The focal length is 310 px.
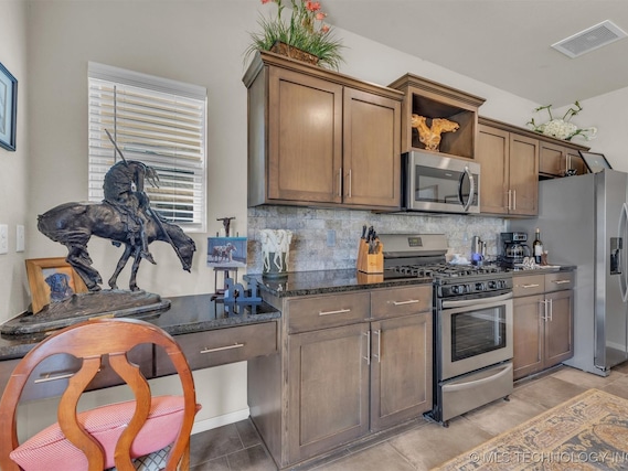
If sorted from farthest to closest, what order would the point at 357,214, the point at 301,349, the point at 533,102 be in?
the point at 533,102
the point at 357,214
the point at 301,349

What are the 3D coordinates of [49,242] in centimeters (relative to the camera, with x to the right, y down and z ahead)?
(-143, 4, 170)

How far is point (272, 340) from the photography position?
1.62 meters

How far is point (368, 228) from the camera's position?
2611 millimetres

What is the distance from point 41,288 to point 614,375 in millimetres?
4465

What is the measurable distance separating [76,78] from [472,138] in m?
2.91

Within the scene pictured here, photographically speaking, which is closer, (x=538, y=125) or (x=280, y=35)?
(x=280, y=35)

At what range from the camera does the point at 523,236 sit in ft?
10.8

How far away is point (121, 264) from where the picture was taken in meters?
1.56

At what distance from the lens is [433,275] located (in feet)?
7.16

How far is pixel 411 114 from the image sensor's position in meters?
2.40

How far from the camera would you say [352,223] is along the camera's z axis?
266cm

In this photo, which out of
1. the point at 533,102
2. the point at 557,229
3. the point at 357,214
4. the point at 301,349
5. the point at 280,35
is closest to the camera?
the point at 301,349

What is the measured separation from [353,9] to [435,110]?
1.06 m

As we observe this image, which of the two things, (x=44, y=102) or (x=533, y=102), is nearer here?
(x=44, y=102)

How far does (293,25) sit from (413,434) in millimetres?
2800

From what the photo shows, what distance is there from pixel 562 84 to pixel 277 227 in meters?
3.68

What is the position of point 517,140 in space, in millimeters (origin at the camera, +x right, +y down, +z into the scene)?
(2087, -972, 3152)

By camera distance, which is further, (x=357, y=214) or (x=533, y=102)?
(x=533, y=102)

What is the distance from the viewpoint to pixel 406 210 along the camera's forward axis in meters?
2.45

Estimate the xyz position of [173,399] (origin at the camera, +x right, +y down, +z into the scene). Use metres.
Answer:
(-0.52, 0.61, 1.16)

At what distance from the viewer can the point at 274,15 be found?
234cm

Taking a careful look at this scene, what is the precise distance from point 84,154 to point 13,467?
59.5 inches
